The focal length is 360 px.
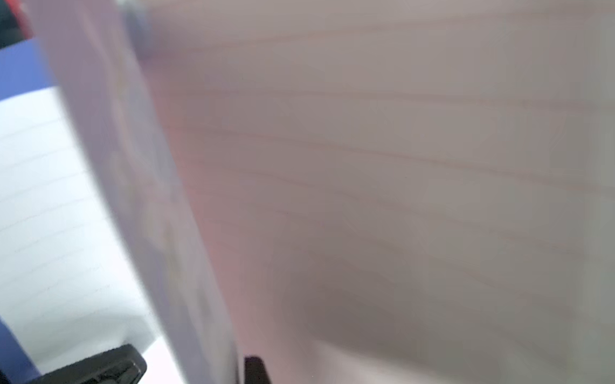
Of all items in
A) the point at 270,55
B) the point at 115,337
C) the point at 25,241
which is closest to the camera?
the point at 270,55

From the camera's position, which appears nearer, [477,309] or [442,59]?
[442,59]

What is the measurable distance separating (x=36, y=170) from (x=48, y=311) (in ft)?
0.18

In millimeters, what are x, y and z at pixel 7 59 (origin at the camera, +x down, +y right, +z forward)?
(-35, -84, 86)

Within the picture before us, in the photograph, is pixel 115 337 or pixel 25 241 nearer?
pixel 25 241

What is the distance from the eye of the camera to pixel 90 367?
0.13 metres

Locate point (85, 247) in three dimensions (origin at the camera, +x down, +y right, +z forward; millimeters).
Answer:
(20, -84, 125)

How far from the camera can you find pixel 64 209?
0.376 feet

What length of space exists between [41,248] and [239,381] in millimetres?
90

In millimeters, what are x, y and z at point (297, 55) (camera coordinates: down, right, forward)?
(-23, -2, 64)

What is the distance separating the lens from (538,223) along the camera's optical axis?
5.9 centimetres

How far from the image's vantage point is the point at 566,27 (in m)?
0.04

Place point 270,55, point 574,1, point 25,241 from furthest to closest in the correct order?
point 25,241, point 270,55, point 574,1

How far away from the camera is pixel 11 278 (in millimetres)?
113

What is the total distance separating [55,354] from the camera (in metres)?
0.13

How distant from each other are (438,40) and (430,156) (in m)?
0.02

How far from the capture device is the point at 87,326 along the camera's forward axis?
136 mm

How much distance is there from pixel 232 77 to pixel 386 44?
0.110 ft

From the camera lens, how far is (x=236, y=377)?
0.08 meters

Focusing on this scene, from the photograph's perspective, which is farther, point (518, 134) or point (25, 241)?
point (25, 241)

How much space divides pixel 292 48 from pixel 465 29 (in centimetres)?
2.7

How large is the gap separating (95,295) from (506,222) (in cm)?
13.9

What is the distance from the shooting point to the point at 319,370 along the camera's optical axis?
4.71 inches
